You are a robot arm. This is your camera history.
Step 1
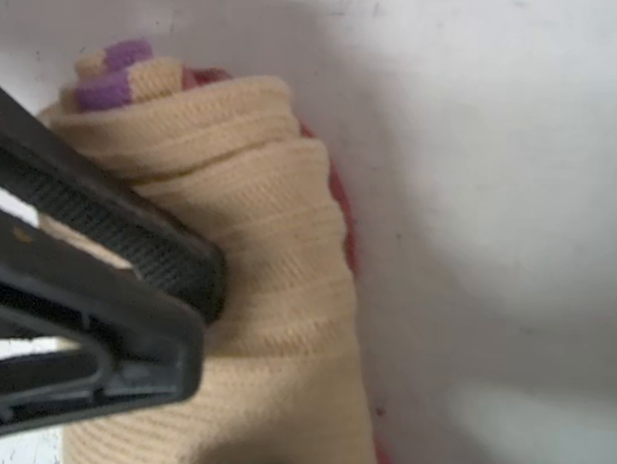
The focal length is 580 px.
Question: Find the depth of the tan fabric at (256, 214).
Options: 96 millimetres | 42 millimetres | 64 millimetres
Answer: 96 millimetres

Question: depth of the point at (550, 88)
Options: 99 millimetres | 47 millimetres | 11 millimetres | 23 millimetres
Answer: 99 millimetres

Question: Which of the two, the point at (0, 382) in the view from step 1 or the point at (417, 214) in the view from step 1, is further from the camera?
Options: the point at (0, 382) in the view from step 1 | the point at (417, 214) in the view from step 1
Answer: the point at (417, 214) in the view from step 1

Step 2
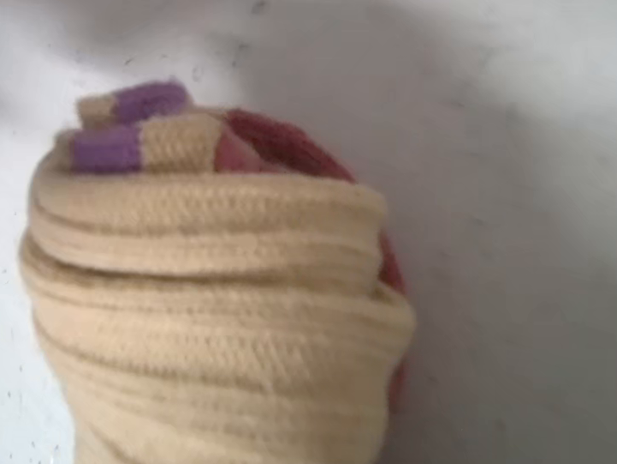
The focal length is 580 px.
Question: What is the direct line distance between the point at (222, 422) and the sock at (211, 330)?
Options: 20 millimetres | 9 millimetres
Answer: 9 millimetres

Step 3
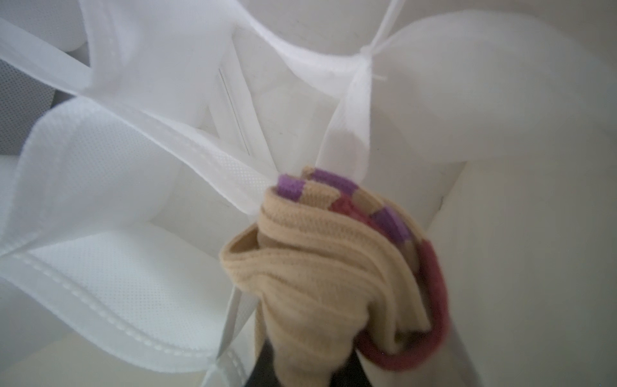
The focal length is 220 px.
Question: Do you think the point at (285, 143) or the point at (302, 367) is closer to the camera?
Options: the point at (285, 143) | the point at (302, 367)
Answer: the point at (302, 367)

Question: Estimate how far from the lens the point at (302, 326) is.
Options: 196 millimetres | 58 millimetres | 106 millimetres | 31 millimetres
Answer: 58 millimetres

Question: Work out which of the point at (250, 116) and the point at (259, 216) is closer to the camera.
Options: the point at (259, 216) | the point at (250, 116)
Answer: the point at (259, 216)

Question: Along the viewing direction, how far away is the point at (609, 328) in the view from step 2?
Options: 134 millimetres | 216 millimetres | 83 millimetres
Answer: 83 millimetres

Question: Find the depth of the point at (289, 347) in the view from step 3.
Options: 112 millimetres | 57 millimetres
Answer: 57 millimetres

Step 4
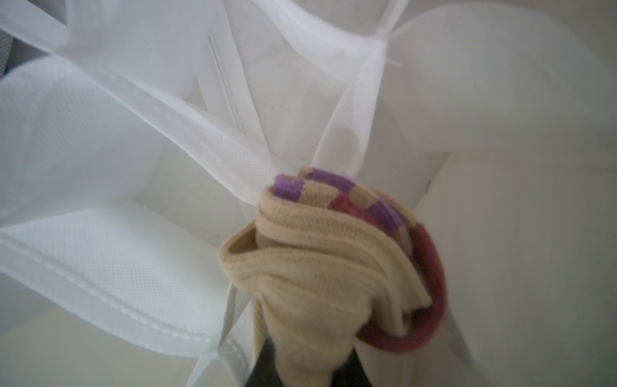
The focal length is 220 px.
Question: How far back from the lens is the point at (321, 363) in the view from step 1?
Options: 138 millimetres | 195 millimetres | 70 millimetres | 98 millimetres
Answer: 98 millimetres

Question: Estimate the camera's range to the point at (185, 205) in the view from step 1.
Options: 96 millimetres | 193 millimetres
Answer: 96 millimetres

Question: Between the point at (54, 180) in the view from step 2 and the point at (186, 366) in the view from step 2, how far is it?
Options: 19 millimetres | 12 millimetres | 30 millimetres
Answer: 30 millimetres

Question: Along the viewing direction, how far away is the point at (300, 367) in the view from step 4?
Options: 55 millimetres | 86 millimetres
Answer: 55 millimetres

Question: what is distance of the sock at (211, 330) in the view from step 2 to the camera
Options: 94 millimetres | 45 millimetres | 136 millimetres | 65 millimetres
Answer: 65 millimetres

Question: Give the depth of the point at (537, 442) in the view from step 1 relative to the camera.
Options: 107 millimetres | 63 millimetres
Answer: 107 millimetres

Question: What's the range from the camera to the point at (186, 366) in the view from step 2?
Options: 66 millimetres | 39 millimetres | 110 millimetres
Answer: 66 millimetres

